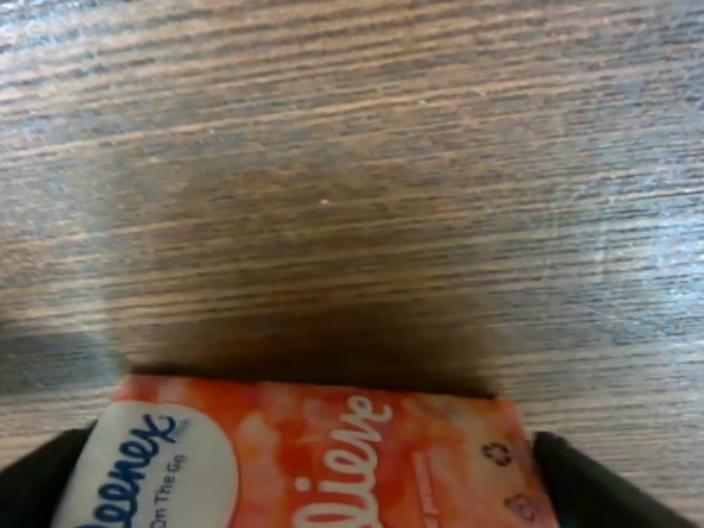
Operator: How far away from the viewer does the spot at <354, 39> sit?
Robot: From the lens, the spot at <354, 39> is about 0.070 metres away.
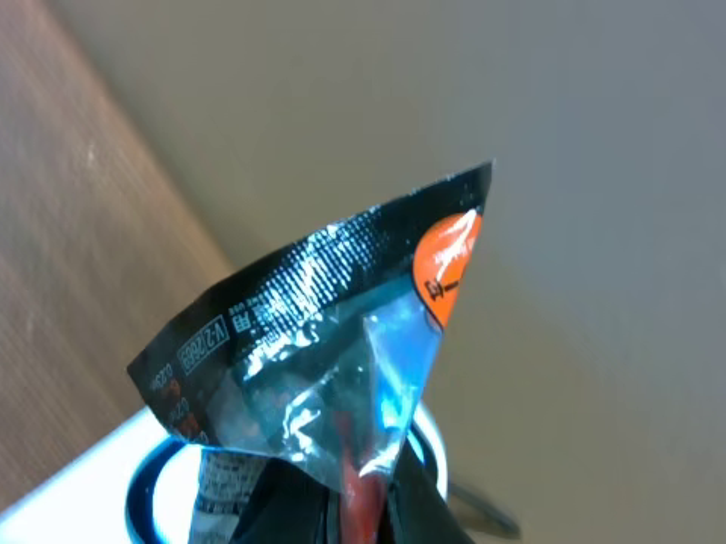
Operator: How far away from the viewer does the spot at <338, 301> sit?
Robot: From the lens, the spot at <338, 301> is about 0.077 metres away.
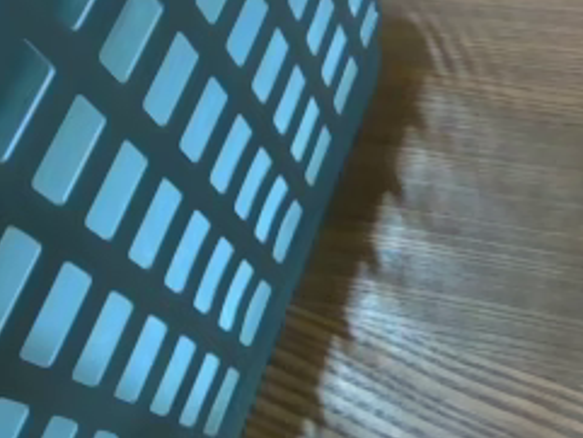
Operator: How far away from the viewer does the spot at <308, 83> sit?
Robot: From the lens, the spot at <308, 83> is about 0.309 metres away.
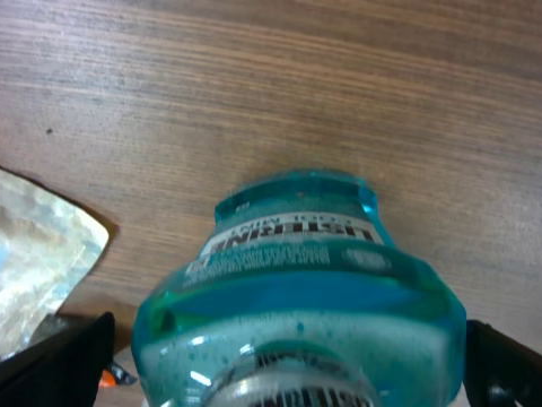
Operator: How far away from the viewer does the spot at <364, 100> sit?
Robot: From the lens, the spot at <364, 100> is about 0.185 metres away.
